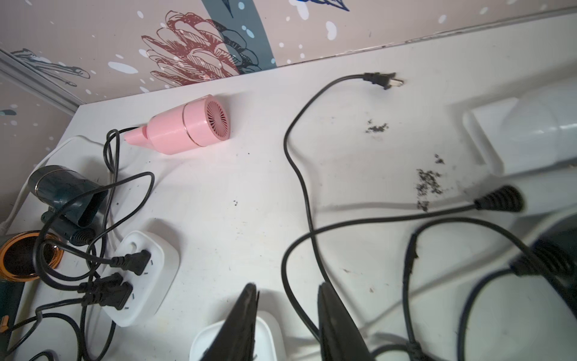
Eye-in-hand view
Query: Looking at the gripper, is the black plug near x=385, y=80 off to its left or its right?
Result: right
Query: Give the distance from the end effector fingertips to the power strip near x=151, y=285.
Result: The gap is 0.249 meters.
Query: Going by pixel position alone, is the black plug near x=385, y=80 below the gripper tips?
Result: No.
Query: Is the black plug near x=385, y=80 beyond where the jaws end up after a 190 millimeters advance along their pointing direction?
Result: Yes
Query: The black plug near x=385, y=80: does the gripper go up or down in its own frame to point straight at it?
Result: In gripper coordinates, pointing straight at the black plug near x=385, y=80 requires the gripper to move up.
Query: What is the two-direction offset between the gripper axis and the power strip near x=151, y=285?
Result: Move 0.174 meters to the left and 0.140 meters down.
